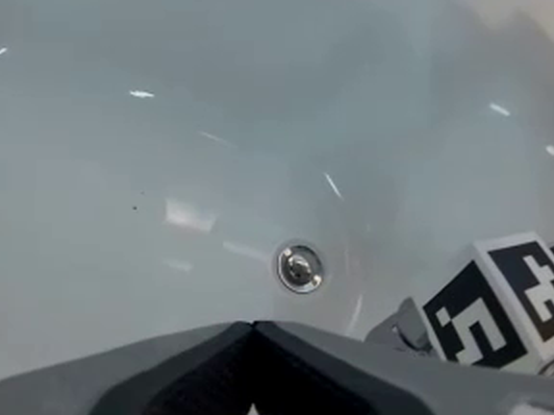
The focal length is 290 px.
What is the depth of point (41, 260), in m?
0.315
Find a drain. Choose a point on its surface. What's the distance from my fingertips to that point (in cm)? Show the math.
Where the fingertips would meet: pixel (274, 317), depth: about 11.0 cm
Drain: pixel (301, 266), depth: about 41.5 cm
Ahead = object depth - fingertip depth = 41.5 - 11.0 = 30.5 cm
Right of the fingertips: about 6.0 cm
Down from the fingertips: about 6.7 cm
Distance = sqrt(ahead^2 + right^2 + down^2) = sqrt(30.5^2 + 6.0^2 + 6.7^2) = 31.8 cm
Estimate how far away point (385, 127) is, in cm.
37.9
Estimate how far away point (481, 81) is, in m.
0.317
